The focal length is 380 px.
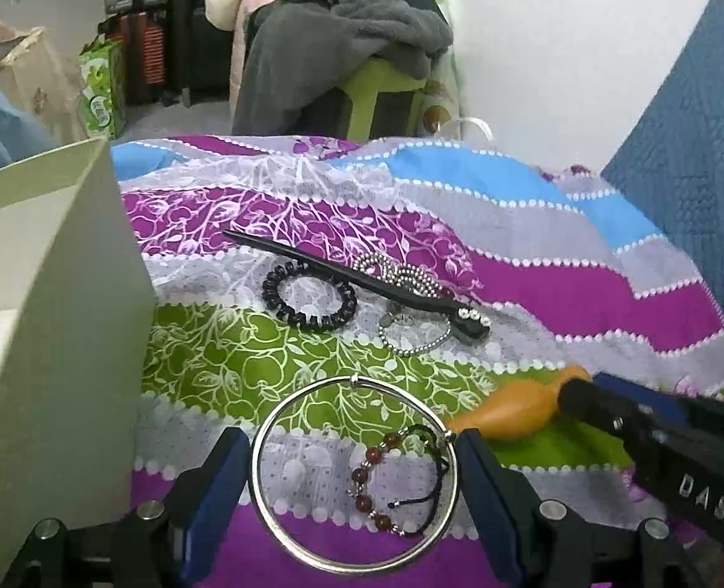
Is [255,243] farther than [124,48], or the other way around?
[124,48]

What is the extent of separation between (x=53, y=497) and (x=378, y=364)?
6.71 inches

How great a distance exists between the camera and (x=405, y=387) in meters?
0.204

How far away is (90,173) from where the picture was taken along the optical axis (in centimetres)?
10.8

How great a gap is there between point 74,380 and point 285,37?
2.266 ft

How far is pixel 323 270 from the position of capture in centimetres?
22.9

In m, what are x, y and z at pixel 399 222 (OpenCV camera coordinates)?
(0.027, -0.051, 0.269)

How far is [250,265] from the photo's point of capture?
0.217 metres

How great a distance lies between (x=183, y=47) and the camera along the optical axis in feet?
3.595

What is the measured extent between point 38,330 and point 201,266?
0.145 meters

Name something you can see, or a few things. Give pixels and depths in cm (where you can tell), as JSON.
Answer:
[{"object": "black rhinestone hair stick", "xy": [360, 282], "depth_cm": 22.6}, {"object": "orange gourd-shaped pendant", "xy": [516, 407], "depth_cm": 16.2}, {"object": "black spiral hair tie", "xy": [310, 299]}, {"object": "open white cardboard box", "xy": [68, 314], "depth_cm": 9.5}]

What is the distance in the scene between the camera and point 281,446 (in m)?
0.164

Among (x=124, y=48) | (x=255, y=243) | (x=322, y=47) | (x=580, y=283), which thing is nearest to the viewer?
(x=255, y=243)

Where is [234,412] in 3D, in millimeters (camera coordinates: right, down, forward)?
(-61, 56, 172)

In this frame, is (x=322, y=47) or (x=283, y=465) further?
(x=322, y=47)

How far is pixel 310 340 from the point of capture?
0.664 ft

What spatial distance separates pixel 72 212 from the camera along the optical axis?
0.096 m

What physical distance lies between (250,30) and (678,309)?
35.37 inches
